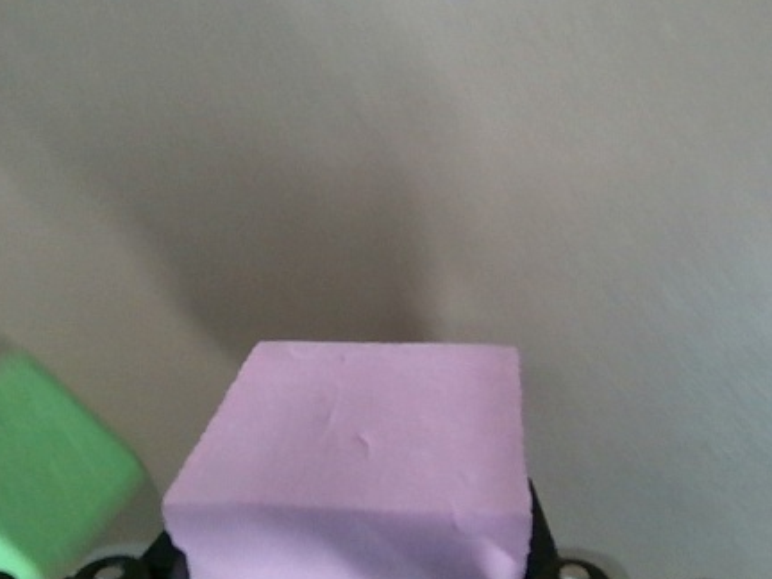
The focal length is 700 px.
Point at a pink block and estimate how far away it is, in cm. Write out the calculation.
Position in the image: (349, 501)
Edge pixels: (165, 516), (529, 516)
Apparent size = 529 - 165 = 364 px
Actual size ≈ 6.2 cm
Depth = focal length · actual size / apparent size = 700 · 6.2 / 364 = 11.9 cm
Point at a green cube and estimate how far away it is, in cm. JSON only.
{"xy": [0, 476], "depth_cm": 20.7}
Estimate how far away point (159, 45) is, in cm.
21.2
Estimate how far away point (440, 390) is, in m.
0.15
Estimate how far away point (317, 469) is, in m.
0.12
